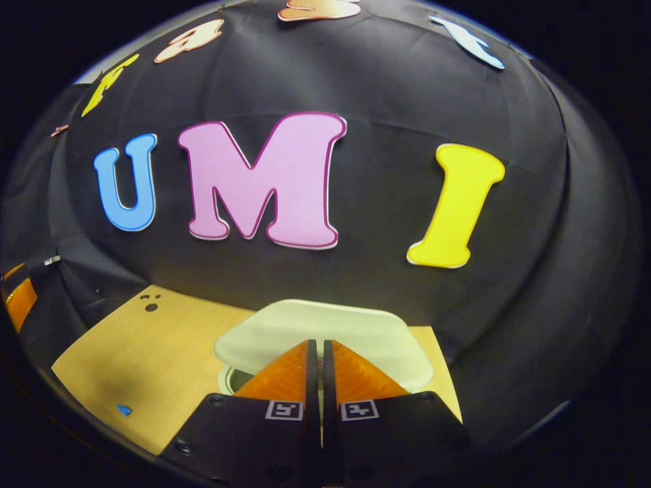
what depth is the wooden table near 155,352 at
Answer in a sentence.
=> From the look of it, the wooden table near 155,352 is 38.6 cm from the camera.
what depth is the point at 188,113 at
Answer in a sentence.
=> From the look of it, the point at 188,113 is 30.8 cm from the camera.
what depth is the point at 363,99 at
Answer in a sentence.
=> From the look of it, the point at 363,99 is 29.4 cm from the camera.
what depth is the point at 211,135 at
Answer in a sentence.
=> From the look of it, the point at 211,135 is 33.3 cm from the camera.
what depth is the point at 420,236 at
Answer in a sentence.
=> From the look of it, the point at 420,236 is 40.6 cm from the camera.
